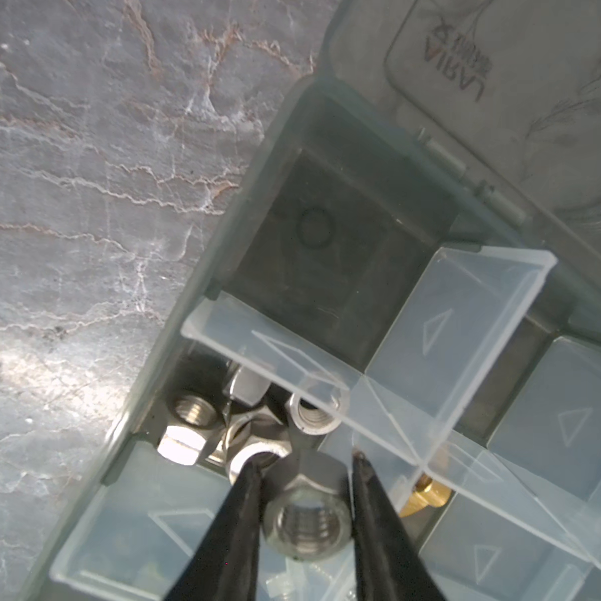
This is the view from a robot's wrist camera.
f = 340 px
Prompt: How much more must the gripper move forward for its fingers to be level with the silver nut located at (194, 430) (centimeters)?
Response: 2.2 cm.

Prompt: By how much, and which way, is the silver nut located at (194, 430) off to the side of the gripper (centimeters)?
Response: Left: 4.1 cm.

